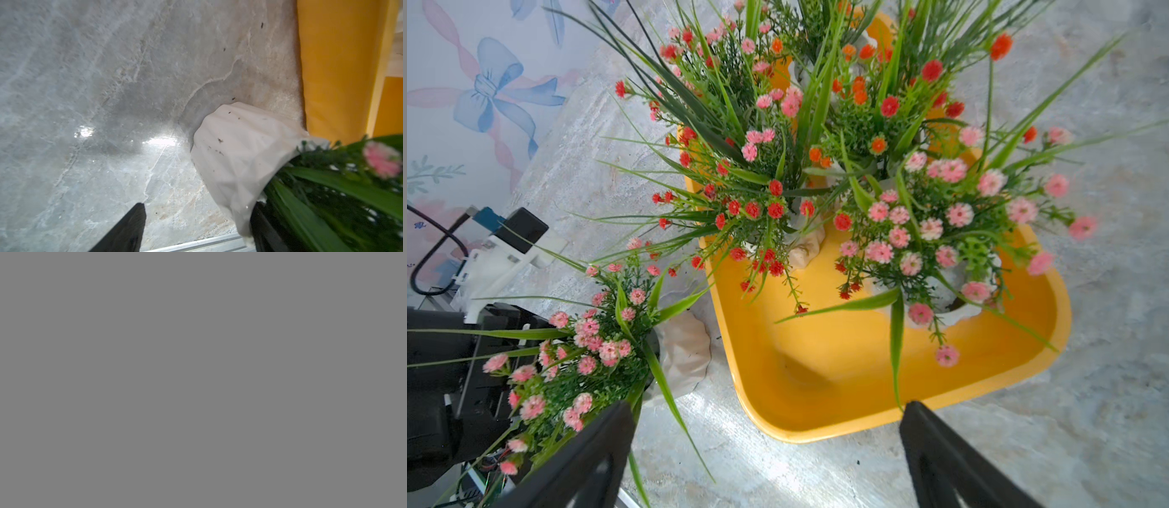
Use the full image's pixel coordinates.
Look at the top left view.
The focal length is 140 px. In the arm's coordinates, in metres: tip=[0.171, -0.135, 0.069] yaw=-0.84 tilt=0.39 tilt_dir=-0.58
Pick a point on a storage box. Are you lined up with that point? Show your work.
Storage box: pixel (327, 65)
Spot straight below the gripper: (178, 160)
Error right in the image ~ 0.131 m
Error up in the image ~ 0.084 m
Image right, in the arm's axes = (cos(yaw), sin(yaw)) = (cos(-0.84), sin(-0.84)) = (0.667, -0.745)
Image up, in the arm's axes = (-sin(yaw), cos(yaw)) = (0.745, 0.667)
Move = error right * image right + error up * image up = 0.131 * (0.667, -0.745) + 0.084 * (0.745, 0.667) = (0.150, -0.042) m
New position = tip + move = (0.171, -0.135) + (0.150, -0.042) = (0.321, -0.177) m
Length of the move = sqrt(0.150**2 + (-0.042)**2) = 0.156 m
Lined up (within 0.02 m)? 0.156 >= 0.02, so no
